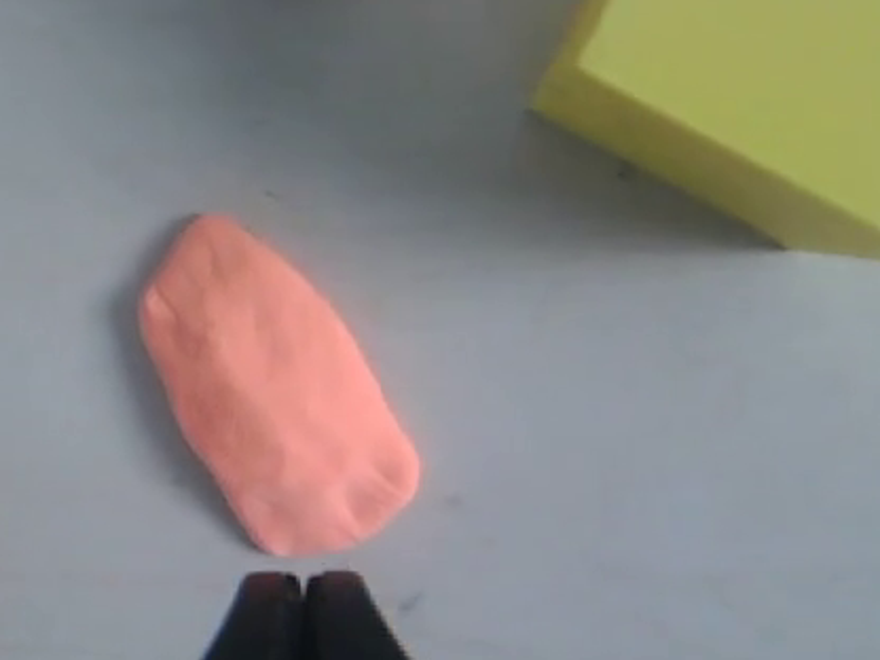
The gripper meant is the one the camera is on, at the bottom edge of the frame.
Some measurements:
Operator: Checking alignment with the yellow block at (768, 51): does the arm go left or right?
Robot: right
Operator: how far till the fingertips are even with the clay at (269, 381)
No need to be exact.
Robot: ~10 cm
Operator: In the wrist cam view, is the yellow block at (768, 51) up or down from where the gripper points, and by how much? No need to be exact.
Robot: up 6 cm
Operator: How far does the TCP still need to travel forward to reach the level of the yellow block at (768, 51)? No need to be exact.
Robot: ~6 cm
